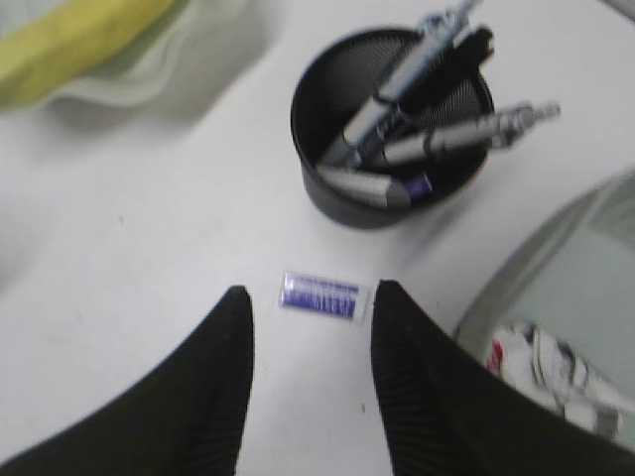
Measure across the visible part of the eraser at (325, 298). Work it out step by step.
Actual size ≈ 2.1 cm
Endpoints: (322, 315), (329, 279)
Size in the image = sqrt((329 - 322)^2 + (315 - 279)^2) = 37 px
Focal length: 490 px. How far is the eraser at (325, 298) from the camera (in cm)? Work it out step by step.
Distance from the camera = focal length * actual size / size in the image = 490 * 2.1 / 37 = 27.8 cm
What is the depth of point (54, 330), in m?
0.278
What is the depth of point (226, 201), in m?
0.285
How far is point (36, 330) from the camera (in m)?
0.279
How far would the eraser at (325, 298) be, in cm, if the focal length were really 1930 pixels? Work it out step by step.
Distance from the camera = focal length * actual size / size in the image = 1930 * 2.1 / 37 = 109.5 cm
